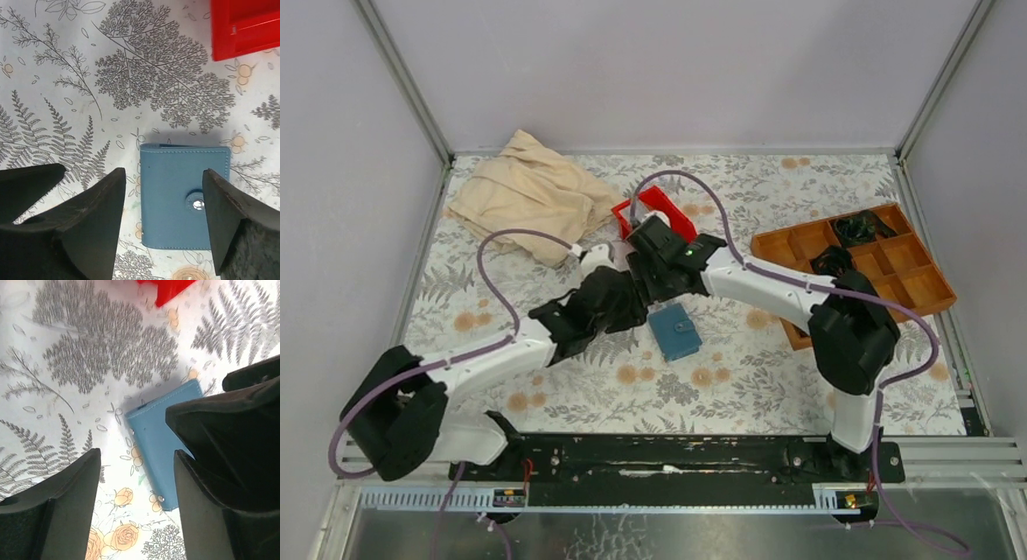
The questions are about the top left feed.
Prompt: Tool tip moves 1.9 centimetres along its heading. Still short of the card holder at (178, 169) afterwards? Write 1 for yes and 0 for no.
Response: 1

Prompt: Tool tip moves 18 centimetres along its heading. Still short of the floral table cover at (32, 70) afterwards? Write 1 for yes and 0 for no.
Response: 0

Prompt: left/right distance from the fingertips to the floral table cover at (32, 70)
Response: It's 11 centimetres to the left.

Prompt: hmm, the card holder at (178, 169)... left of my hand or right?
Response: My answer: right.

